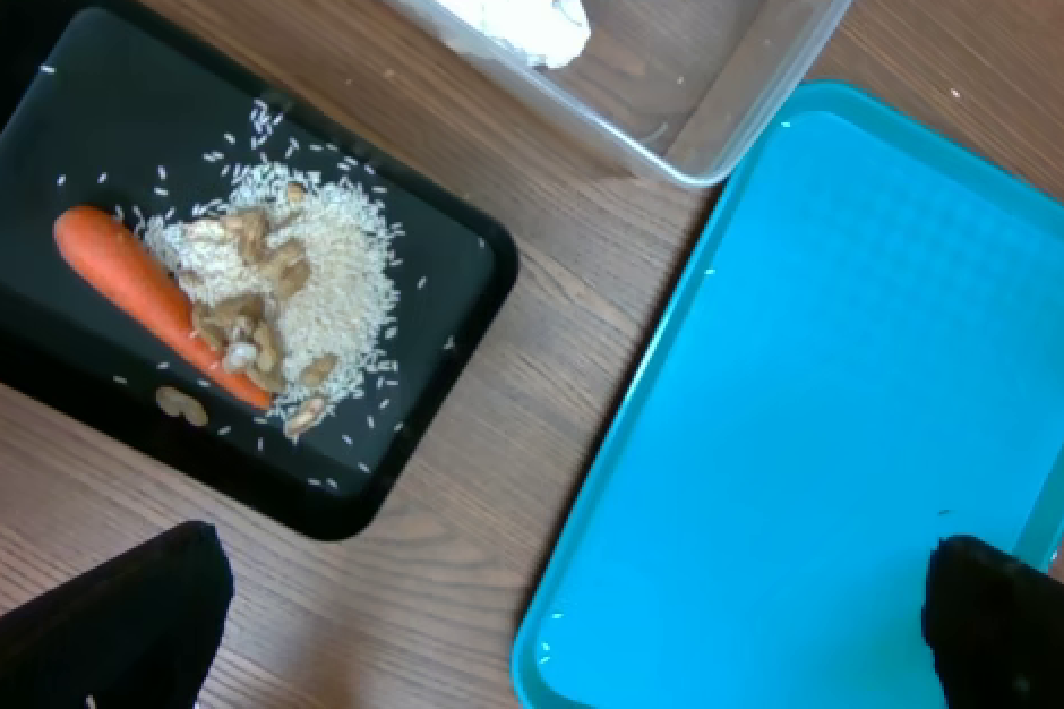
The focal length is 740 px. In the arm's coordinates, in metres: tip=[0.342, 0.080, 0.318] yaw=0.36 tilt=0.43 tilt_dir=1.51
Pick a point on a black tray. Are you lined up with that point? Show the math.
Black tray: pixel (82, 96)
Spot straight below the gripper: (473, 327)
Error right in the picture ≈ -0.197 m
Error up in the picture ≈ 0.118 m
Picture right, in the arm's axes = (cos(yaw), sin(yaw)) = (cos(0.36), sin(0.36)) = (0.936, 0.352)
Picture up, in the arm's axes = (-sin(yaw), cos(yaw)) = (-0.352, 0.936)
Move = error right * picture right + error up * picture up = -0.197 * (0.936, 0.352) + 0.118 * (-0.352, 0.936) = (-0.226, 0.041) m
New position = tip + move = (0.342, 0.080) + (-0.226, 0.041) = (0.116, 0.121) m
Length of the move = sqrt((-0.226)^2 + 0.041^2) = 0.230 m
Lined up (within 0.02 m)? 0.230 >= 0.02, so no
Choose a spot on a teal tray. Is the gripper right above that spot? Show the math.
Teal tray: pixel (911, 325)
Spot straight below the gripper: (473, 327)
Error right in the picture ≈ 0.270 m
Error up in the picture ≈ 0.000 m
Picture right, in the arm's axes = (cos(yaw), sin(yaw)) = (cos(0.36), sin(0.36)) = (0.936, 0.352)
Picture up, in the arm's axes = (-sin(yaw), cos(yaw)) = (-0.352, 0.936)
Move = error right * picture right + error up * picture up = 0.270 * (0.936, 0.352) + 0.000 * (-0.352, 0.936) = (0.253, 0.095) m
New position = tip + move = (0.342, 0.080) + (0.253, 0.095) = (0.595, 0.175) m
Length of the move = sqrt(0.253^2 + 0.095^2) = 0.270 m
Lined up (within 0.02 m)? 0.270 >= 0.02, so no
